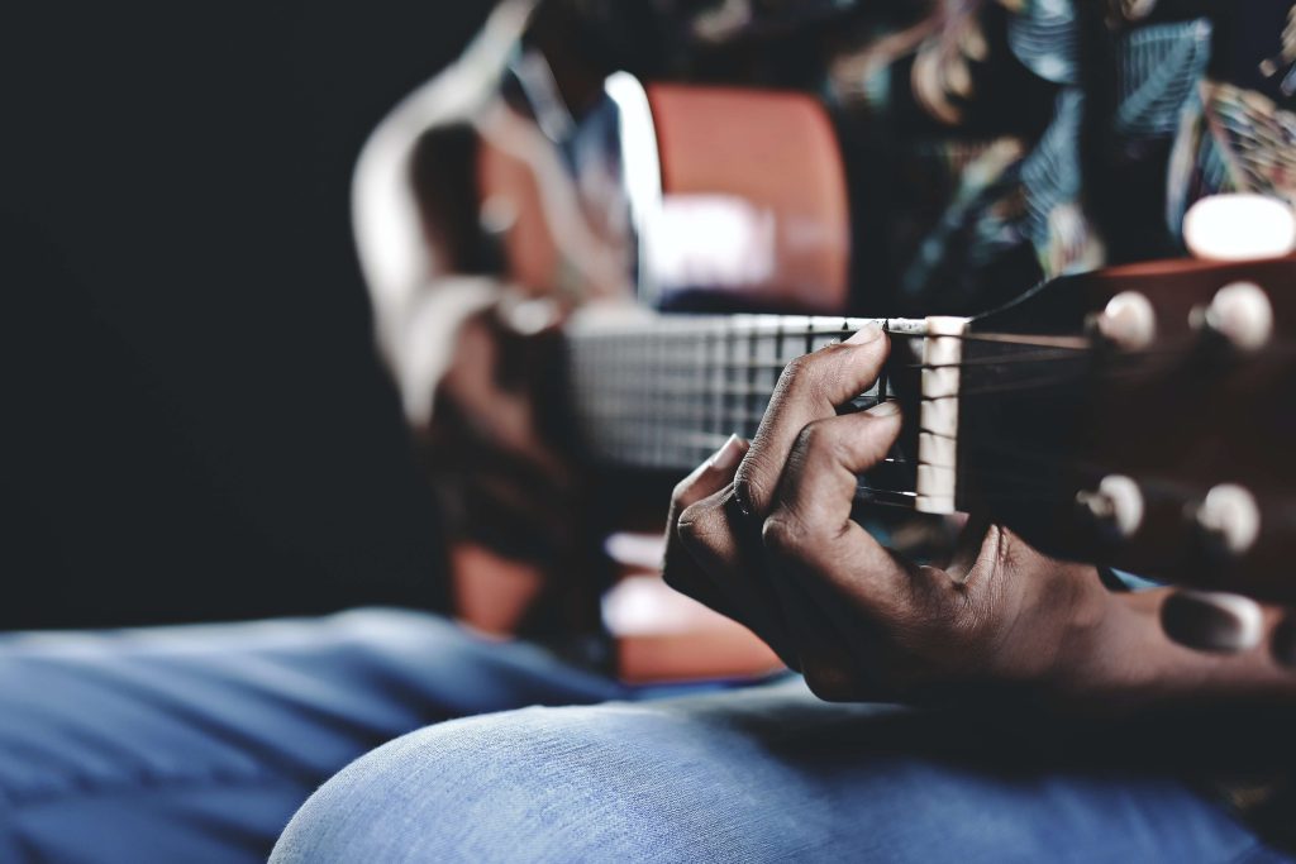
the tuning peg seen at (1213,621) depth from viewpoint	312 millimetres
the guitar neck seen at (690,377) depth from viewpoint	490 millimetres
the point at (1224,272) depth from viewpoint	302 millimetres
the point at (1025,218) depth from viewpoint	469 millimetres
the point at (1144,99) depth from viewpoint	435 millimetres
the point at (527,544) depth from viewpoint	666 millimetres
